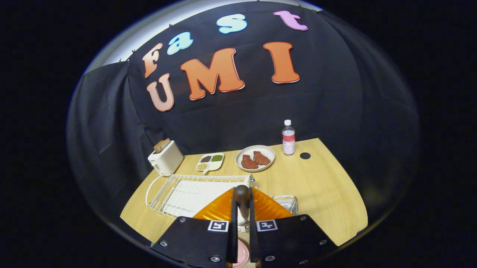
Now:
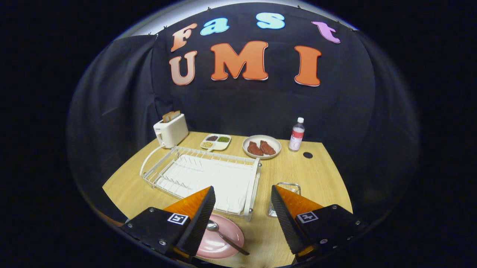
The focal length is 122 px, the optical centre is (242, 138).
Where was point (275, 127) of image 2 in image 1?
[267, 133]
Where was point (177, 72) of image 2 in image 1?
[157, 98]
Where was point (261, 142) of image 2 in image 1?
[255, 153]
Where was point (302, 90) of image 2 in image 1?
[283, 89]
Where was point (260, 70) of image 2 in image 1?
[235, 79]
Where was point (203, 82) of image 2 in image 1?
[184, 104]
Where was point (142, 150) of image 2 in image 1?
[145, 180]
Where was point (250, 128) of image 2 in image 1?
[241, 140]
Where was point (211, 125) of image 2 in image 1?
[204, 145]
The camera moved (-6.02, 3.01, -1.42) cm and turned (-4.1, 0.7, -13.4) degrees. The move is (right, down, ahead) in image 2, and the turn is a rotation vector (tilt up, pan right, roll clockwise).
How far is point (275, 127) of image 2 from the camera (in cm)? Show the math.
Match in image 1: (267, 133)
Lens distortion: small
Without the rotation = (267, 133) rotated by (4.1, -0.7, 13.4) degrees = (267, 130)
Shift in x = 267 − 275 = -8 px, too small to triangulate
Depth ≈ 72.8 cm
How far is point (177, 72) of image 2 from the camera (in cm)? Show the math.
Match in image 1: (157, 98)
Lens distortion: too large to triangulate
Depth ≈ 67.4 cm
